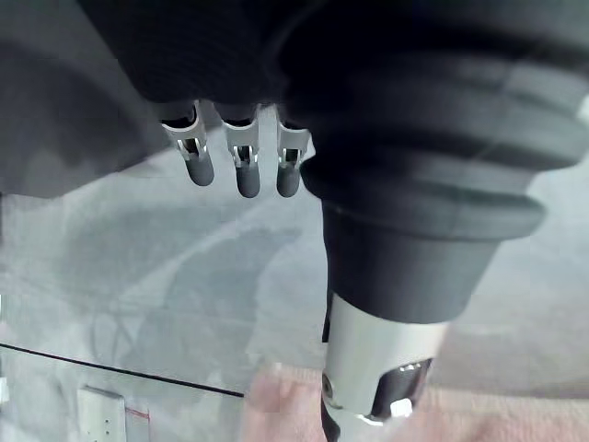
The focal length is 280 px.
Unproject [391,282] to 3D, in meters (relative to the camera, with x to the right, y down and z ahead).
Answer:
(0.020, 0.011, 0.061)

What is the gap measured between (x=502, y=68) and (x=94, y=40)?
0.20 metres

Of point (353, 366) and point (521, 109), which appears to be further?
point (353, 366)

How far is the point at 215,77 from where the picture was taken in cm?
7.0

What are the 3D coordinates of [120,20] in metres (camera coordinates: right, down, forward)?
(-0.040, -0.046, 0.061)

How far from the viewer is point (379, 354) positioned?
7.4 centimetres

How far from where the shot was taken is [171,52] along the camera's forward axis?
65mm

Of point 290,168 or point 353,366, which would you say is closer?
point 353,366

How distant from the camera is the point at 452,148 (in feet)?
0.16

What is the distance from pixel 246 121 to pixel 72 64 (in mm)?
131

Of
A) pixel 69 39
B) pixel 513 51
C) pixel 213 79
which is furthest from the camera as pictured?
pixel 69 39

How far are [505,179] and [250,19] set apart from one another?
59mm

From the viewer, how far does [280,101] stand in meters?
0.07

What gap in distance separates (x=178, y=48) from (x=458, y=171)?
0.07m

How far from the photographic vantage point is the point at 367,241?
60 mm

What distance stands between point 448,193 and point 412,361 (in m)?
0.05

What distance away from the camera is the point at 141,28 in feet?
0.20

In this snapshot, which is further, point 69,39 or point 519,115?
point 69,39

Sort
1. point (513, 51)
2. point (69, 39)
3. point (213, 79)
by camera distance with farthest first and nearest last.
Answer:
point (69, 39) → point (213, 79) → point (513, 51)

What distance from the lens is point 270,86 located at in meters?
0.07

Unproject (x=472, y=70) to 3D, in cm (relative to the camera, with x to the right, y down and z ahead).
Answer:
(2.8, -2.6, 4.5)

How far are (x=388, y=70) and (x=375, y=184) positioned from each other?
1.9 cm

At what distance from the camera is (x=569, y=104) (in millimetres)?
50
